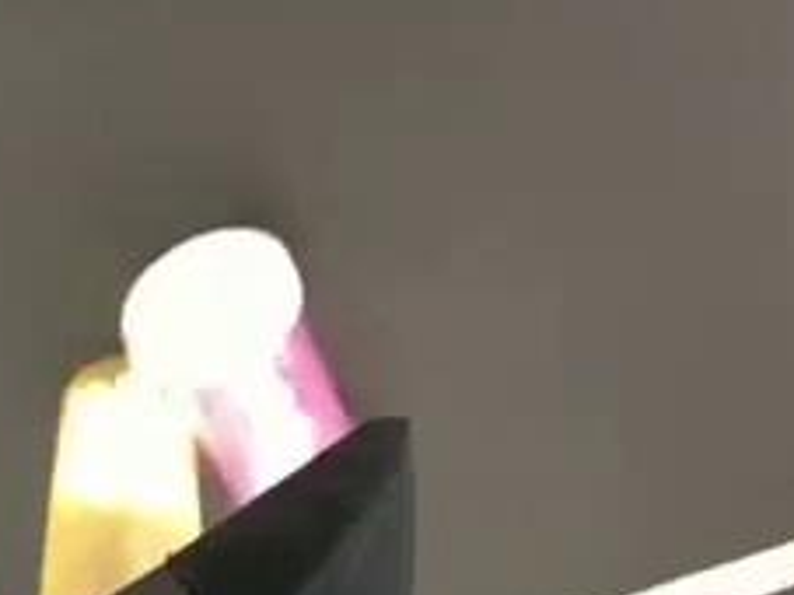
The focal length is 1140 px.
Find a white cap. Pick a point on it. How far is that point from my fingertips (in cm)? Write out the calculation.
Where the fingertips would meet: at (621, 472), depth: about 11.0 cm
White cap: at (215, 299), depth: about 17.6 cm
Ahead = object depth - fingertip depth = 17.6 - 11.0 = 6.6 cm
Right of the fingertips: about -5.7 cm
Down from the fingertips: about -1.5 cm
Straight-line distance = sqrt(ahead^2 + right^2 + down^2) = sqrt(6.6^2 + (-5.7)^2 + (-1.5)^2) = 8.8 cm
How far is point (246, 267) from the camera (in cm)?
17.7
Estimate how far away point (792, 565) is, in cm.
27.7
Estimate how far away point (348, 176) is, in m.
0.179
